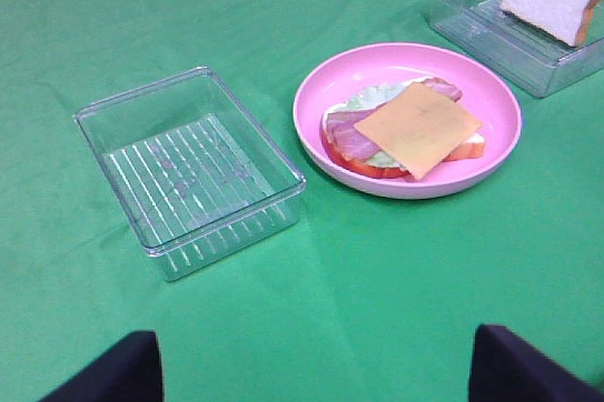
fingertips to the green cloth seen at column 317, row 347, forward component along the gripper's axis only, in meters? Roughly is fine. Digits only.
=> 0.23
